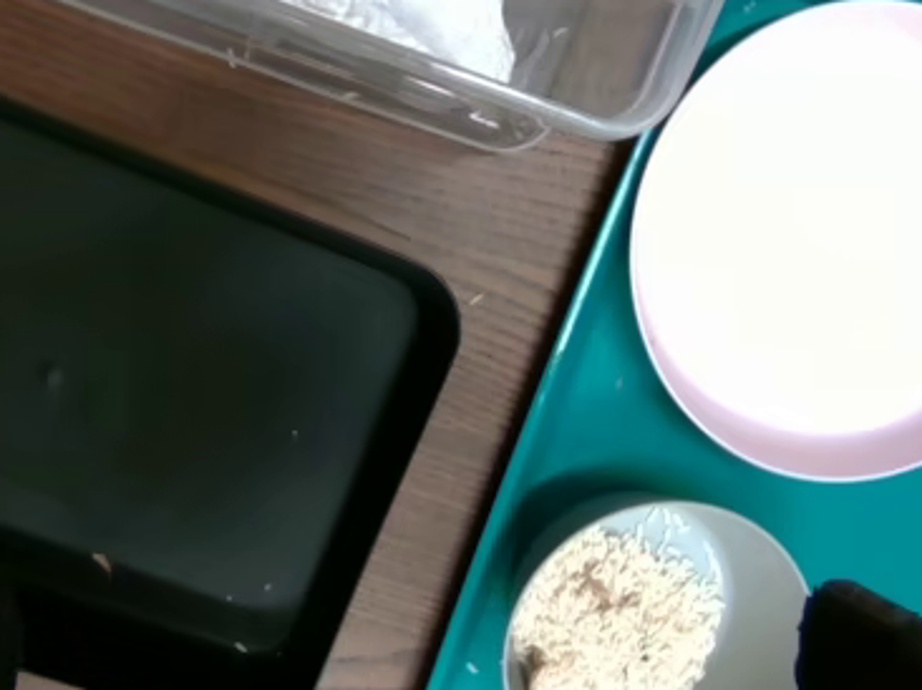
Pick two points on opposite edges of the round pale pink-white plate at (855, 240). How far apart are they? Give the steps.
True size ≈ 18.8 cm
Edge pixels: (856, 1), (856, 479)
Size in pixels = 479 - 1 = 478 px
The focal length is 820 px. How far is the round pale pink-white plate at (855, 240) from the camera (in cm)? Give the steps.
Depth = focal length * true size / size in pixels = 820 * 18.8 / 478 = 32.3 cm
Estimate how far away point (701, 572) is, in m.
0.338
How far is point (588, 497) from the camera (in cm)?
34.0
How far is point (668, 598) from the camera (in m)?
0.336
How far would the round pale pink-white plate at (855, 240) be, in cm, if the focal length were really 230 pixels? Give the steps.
Depth = focal length * true size / size in pixels = 230 * 18.8 / 478 = 9.0 cm
